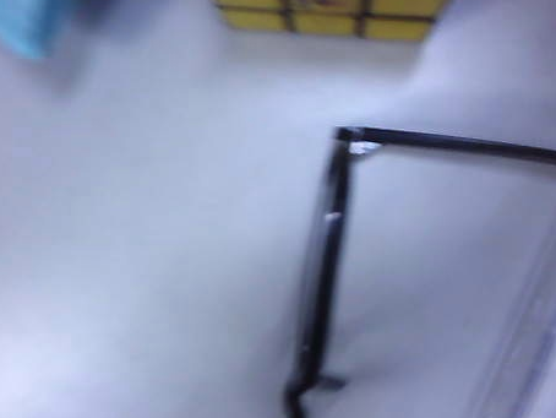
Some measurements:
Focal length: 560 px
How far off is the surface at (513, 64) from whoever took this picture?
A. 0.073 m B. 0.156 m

B

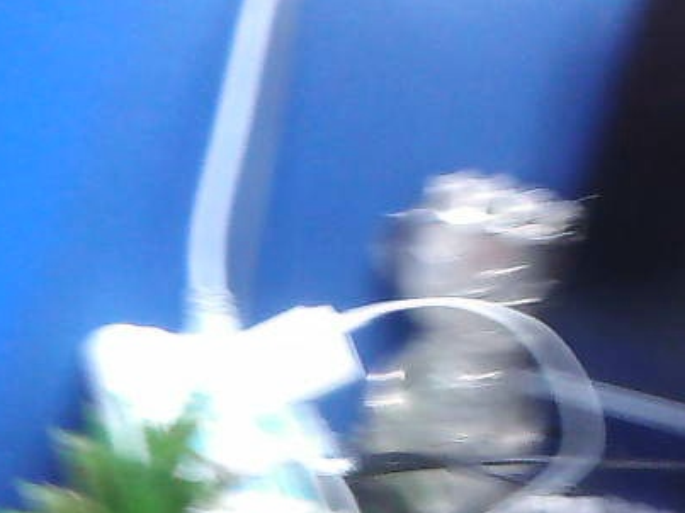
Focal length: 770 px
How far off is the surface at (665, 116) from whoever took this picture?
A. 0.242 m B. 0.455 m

B

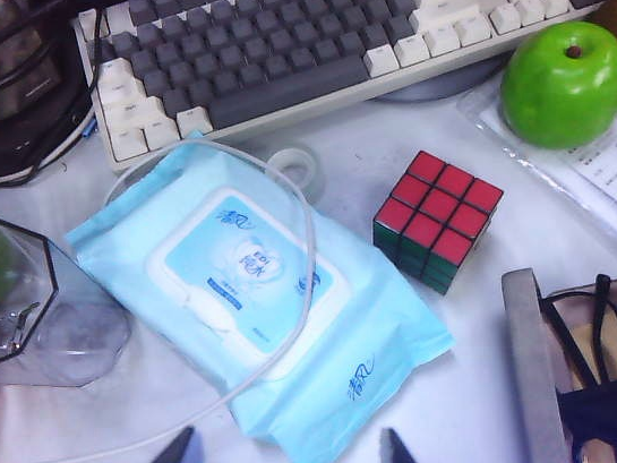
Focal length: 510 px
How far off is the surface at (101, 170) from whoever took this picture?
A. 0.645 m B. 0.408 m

B

